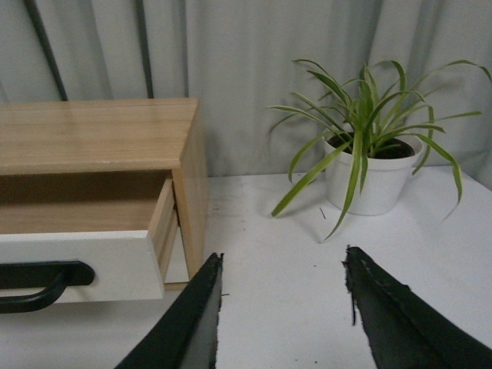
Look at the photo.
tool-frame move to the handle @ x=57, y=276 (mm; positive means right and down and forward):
-163, 117, 102
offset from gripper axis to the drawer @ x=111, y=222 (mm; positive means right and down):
-171, 150
